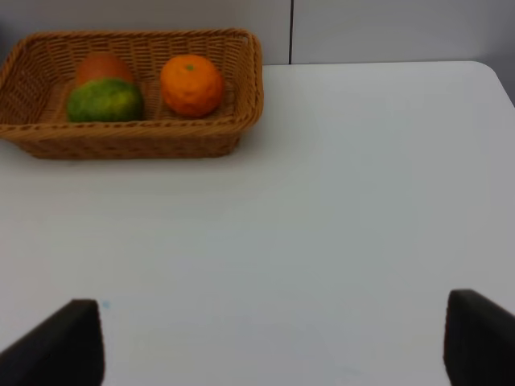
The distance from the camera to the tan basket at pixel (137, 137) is 18.9 inches.
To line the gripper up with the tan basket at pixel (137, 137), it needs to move 4.8 inches left.
